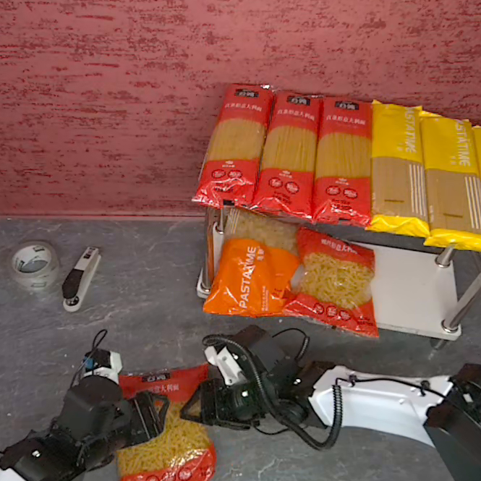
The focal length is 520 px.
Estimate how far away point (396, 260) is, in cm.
107.9
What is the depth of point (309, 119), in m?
0.866
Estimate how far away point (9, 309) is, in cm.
107.4
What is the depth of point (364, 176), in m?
0.782
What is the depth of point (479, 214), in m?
0.731
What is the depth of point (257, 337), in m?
0.723
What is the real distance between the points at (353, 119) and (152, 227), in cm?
54.0
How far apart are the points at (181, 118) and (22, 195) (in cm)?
43.5
